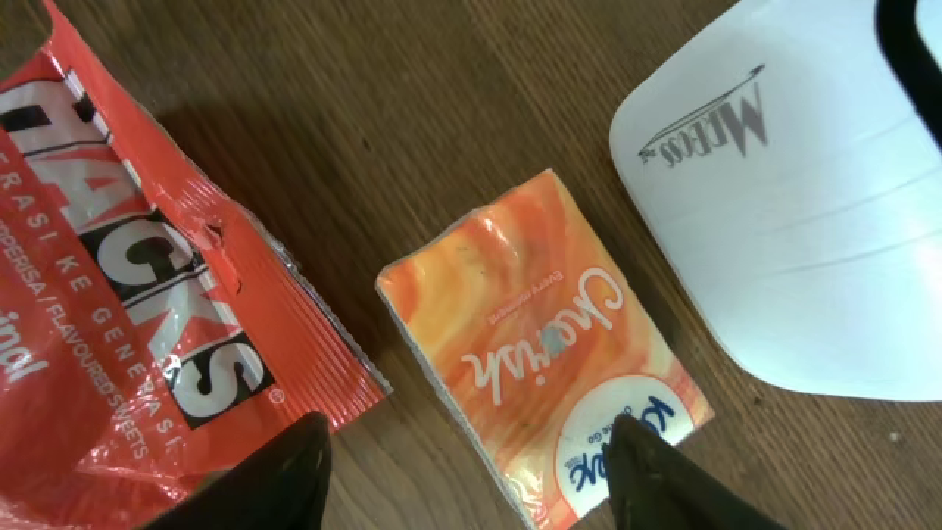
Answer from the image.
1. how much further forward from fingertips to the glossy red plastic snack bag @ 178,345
2cm
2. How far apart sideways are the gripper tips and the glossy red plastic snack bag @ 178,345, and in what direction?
left 7cm
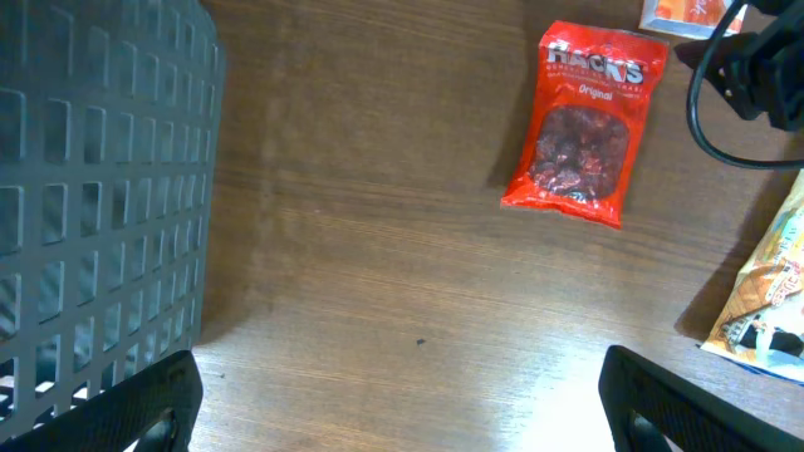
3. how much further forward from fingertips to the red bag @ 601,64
30cm
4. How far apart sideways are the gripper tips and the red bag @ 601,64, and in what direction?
right 17cm
